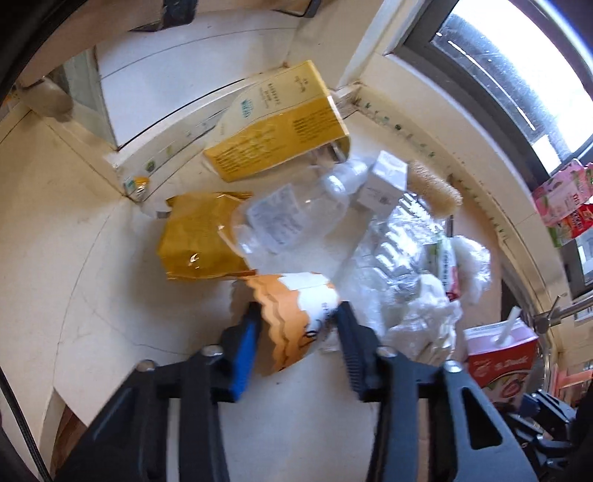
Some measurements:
| farther object (the spot at <162, 213> | the spot at <135, 284>) | The spot at <162, 213>. |
| the spot at <161, 370> z-depth | 7 cm. |
| the spot at <160, 261> to the spot at <135, 284> straight line | 3 cm. |
| depth reading for the spot at <229, 278> | 15 cm. |
| camera range to the spot at <153, 310> | 13 cm. |
| the spot at <160, 261> distance from lens | 15 cm. |
| dist the spot at <153, 310> to the spot at <162, 213> | 8 cm. |
